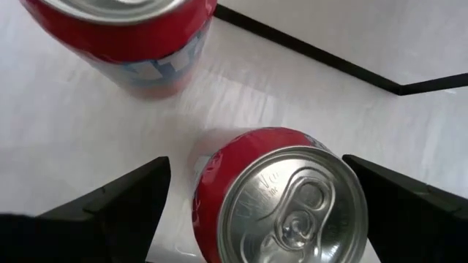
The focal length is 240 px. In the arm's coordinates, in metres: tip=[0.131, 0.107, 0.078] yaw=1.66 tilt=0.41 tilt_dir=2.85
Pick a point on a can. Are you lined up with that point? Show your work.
Can: at (280, 207)
Spot straight below the gripper: (255, 172)
Error right in the image ≈ -0.001 m
Error up in the image ≈ -0.006 m
Image right, in the arm's axes = (cos(yaw), sin(yaw)) = (cos(1.66), sin(1.66)) = (-0.089, 0.996)
Image up, in the arm's axes = (-sin(yaw), cos(yaw)) = (-0.996, -0.089)
Move = error right * image right + error up * image up = -0.001 * (-0.089, 0.996) + (-0.006) * (-0.996, -0.089) = (0.006, 0.000) m
New position = tip + move = (0.131, 0.107) + (0.006, 0.000) = (0.137, 0.107) m
Length of the move = sqrt(0.006^2 + 0.000^2) = 0.006 m
Lined up (within 0.02 m)? 0.006 < 0.02, so yes
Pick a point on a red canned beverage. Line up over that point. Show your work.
Red canned beverage: at (137, 37)
Spot straight below the gripper: (255, 172)
Error right in the image ≈ -0.044 m
Error up in the image ≈ 0.044 m
Image right, in the arm's axes = (cos(yaw), sin(yaw)) = (cos(1.66), sin(1.66)) = (-0.089, 0.996)
Image up, in the arm's axes = (-sin(yaw), cos(yaw)) = (-0.996, -0.089)
Move = error right * image right + error up * image up = -0.044 * (-0.089, 0.996) + 0.044 * (-0.996, -0.089) = (-0.040, -0.048) m
New position = tip + move = (0.131, 0.107) + (-0.040, -0.048) = (0.091, 0.059) m
Length of the move = sqrt((-0.040)^2 + (-0.048)^2) = 0.062 m
Lined up to begin with (within 0.02 m)? 0.062 >= 0.02, so no
